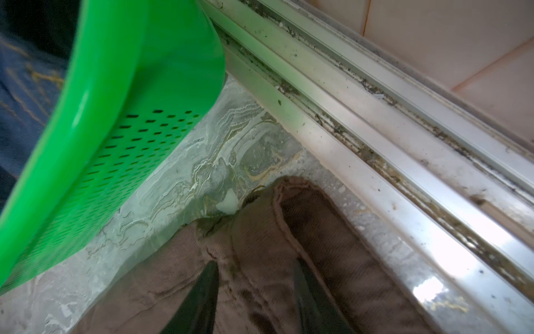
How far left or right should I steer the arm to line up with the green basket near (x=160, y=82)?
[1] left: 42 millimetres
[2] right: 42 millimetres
1
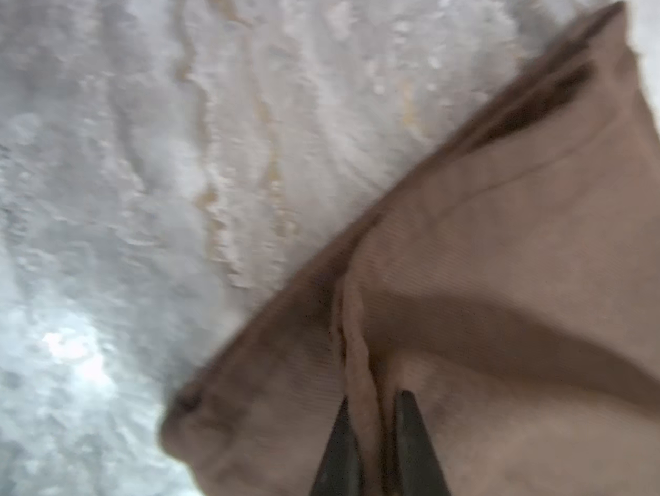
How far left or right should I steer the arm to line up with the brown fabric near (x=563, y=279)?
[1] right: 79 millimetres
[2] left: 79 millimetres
1
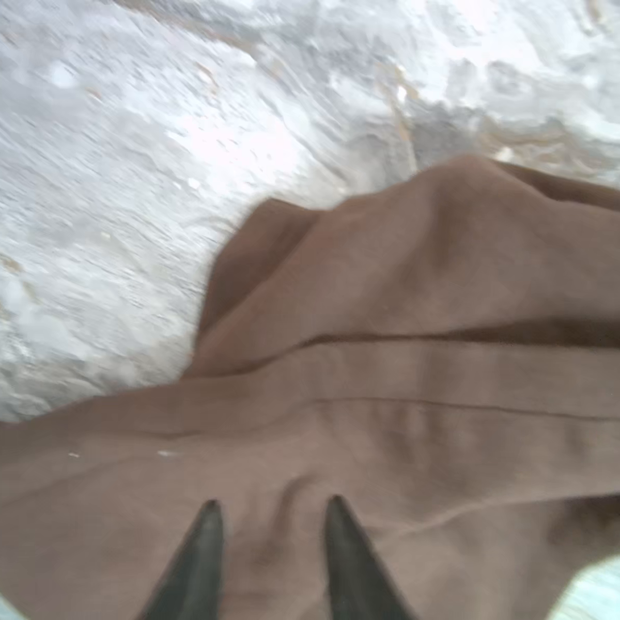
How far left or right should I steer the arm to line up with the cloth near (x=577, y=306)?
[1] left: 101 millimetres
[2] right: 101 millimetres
2
